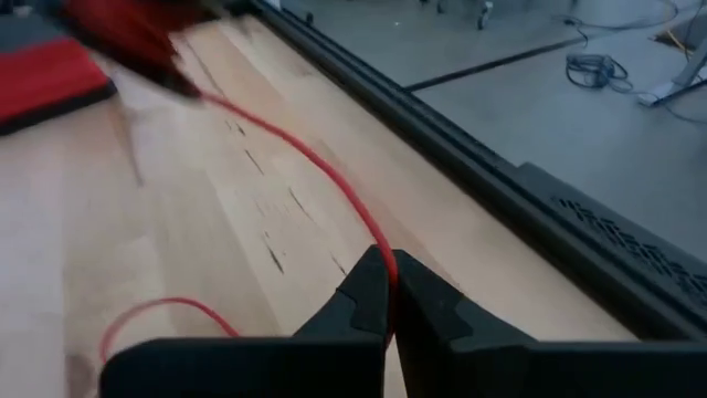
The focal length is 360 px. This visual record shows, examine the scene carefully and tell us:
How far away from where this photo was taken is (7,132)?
0.909 ft

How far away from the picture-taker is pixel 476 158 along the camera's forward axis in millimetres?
230

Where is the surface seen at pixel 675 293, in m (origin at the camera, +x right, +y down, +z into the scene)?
(0.144, 0.042, 0.159)

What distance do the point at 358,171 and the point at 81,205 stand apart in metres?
0.179

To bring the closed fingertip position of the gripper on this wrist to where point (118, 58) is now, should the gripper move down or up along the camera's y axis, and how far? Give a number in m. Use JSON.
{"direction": "up", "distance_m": 0.063}

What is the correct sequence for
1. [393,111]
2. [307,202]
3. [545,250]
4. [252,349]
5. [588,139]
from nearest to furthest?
[252,349]
[545,250]
[307,202]
[393,111]
[588,139]

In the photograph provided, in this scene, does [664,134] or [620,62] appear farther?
[620,62]

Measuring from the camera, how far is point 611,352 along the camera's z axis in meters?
0.035

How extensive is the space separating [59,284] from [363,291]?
0.192 meters

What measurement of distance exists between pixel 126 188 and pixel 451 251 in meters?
0.212

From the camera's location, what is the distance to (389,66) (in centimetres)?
207.6

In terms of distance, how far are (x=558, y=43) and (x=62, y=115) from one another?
2.742 meters

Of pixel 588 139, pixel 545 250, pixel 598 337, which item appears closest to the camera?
pixel 598 337

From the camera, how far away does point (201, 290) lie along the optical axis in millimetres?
182

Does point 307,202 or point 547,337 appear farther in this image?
point 307,202

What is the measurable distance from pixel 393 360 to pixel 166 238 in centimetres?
14.4

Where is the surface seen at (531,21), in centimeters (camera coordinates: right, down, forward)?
(130.8, -132.7, 262.3)

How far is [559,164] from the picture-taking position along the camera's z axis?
144.3cm

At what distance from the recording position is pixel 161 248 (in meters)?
0.201

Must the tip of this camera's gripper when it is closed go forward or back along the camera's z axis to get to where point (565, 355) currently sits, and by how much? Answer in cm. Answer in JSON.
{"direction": "back", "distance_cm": 7.4}

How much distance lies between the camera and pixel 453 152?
0.764ft

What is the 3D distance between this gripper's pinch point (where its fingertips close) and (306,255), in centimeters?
9.7

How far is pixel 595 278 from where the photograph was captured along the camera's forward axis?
0.571ft

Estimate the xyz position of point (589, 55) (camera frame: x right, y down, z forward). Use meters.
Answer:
(1.426, -0.883, 2.156)

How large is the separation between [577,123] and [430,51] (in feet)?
3.243

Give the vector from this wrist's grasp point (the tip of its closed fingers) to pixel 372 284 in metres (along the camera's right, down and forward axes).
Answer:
(-0.007, 0.000, -0.031)

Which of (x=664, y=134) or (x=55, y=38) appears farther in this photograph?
(x=664, y=134)
